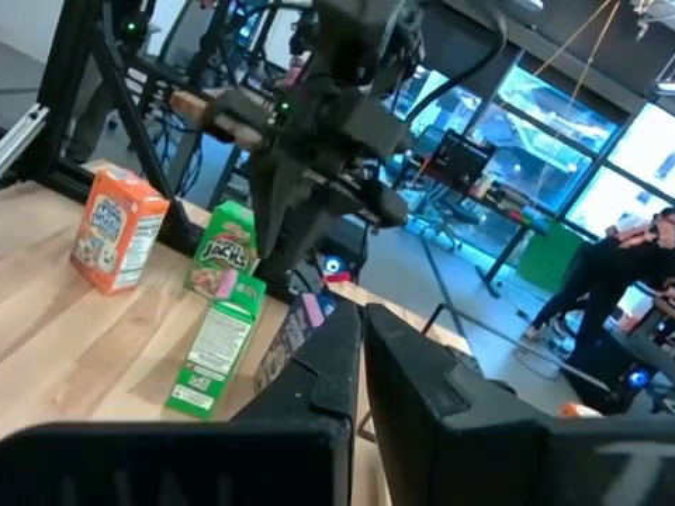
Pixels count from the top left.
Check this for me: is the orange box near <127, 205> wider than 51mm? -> yep
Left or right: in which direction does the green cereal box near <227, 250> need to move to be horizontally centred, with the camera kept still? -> right
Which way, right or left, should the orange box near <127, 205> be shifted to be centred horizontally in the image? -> right
